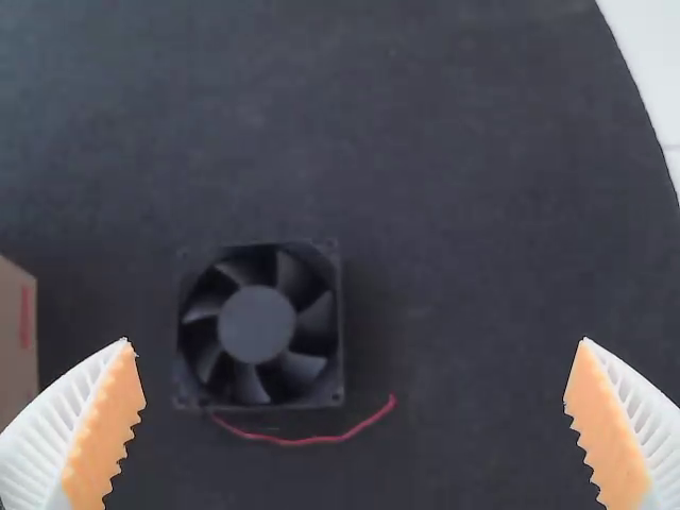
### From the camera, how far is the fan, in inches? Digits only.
12.1

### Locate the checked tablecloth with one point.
Can't see any checked tablecloth.

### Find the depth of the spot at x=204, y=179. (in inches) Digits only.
14.7

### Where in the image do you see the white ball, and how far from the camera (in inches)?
White ball not visible.

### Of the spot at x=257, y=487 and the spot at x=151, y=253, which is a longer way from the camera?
spot at x=151, y=253

